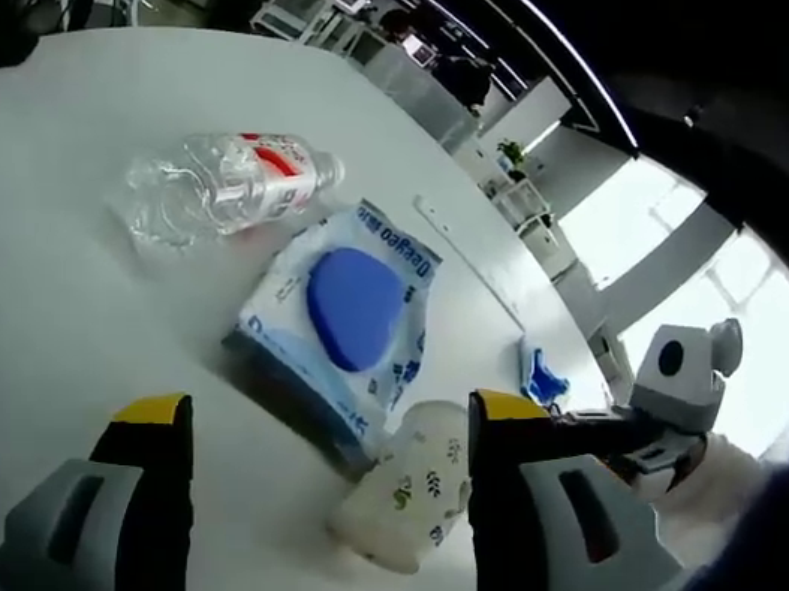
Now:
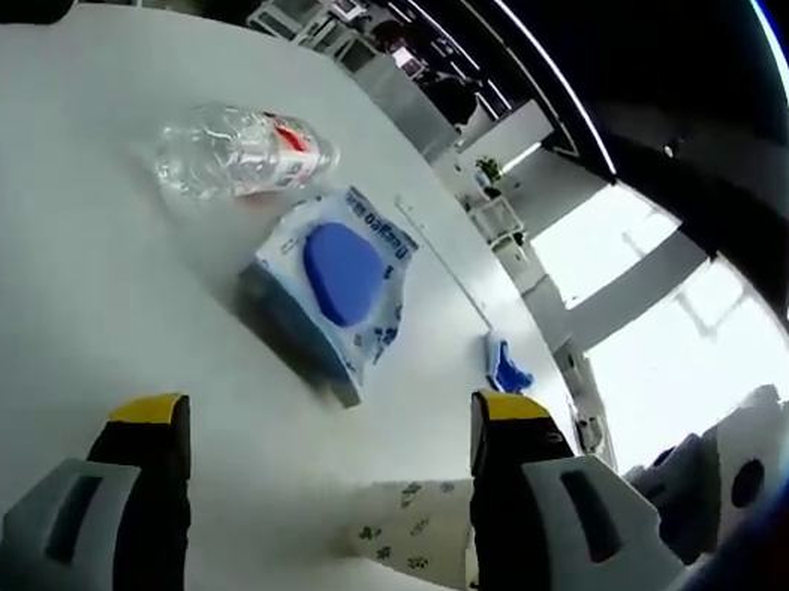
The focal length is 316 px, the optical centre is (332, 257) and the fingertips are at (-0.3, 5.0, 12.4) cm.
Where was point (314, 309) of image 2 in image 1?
[319, 361]
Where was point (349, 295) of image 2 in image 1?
[362, 333]
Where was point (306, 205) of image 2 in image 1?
[307, 233]
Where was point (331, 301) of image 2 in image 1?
[340, 348]
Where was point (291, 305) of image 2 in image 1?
[284, 372]
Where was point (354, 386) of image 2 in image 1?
[364, 448]
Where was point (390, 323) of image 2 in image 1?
[411, 356]
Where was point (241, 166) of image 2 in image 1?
[219, 206]
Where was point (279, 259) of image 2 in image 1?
[274, 310]
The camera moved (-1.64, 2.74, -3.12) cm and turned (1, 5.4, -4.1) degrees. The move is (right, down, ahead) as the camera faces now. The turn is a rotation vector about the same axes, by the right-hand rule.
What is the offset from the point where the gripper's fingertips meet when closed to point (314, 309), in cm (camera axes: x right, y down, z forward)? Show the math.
In image 1: (319, 361)
Lens distortion: small
Without the rotation = (319, 361) rotated by (-1, -5.4, 4.1) degrees = (281, 366)
Shift in y = 366 − 309 = 57 px
Pixels from centre = 366 − 257 = 109 px
Depth = (focal length × move down − pixels from centre × move ahead) ÷ shift = (316 × 2.74 − 109 × (-3.12)) ÷ 57 = (865.84 − (-340.08)) ÷ 57 = 1205.92 ÷ 57 = 21.2 cm
Right of the camera = (x − centre x) × depth ÷ focal length = (314 − 332) × 21.2 ÷ 316 = -1.2 cm
Down from the camera = (y − centre y) × depth ÷ focal length = (309 − 257) × 21.2 ÷ 316 = 3.5 cm
From the fingertips = (right, down, depth) − fingertips = (-1.2, 3.5, 21.2) − (-0.3, 5.0, 12.4) = (-0.9, -1.5, 8.8) cm
Is that point where the fingertips would close? no
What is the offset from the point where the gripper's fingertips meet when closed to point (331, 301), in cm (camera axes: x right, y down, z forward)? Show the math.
In image 1: (340, 348)
Lens distortion: small
Without the rotation = (340, 348) rotated by (-1, -5.4, 4.1) degrees = (303, 354)
Shift in y = 354 − 301 = 53 px
Pixels from centre = 354 − 257 = 97 px
Depth = (focal length × move down − pixels from centre × move ahead) ÷ shift = (316 × 2.74 − 97 × (-3.12)) ÷ 53 = (865.84 − (-302.64)) ÷ 53 = 1168.48 ÷ 53 = 22.0 cm
Right of the camera = (x − centre x) × depth ÷ focal length = (331 − 332) × 22.0 ÷ 316 = -0.1 cm
Down from the camera = (y − centre y) × depth ÷ focal length = (301 − 257) × 22.0 ÷ 316 = 3.1 cm
From the fingertips = (right, down, depth) − fingertips = (-0.1, 3.1, 22.0) − (-0.3, 5.0, 12.4) = (0.2, -1.9, 9.6) cm
Is that point where the fingertips would close? no
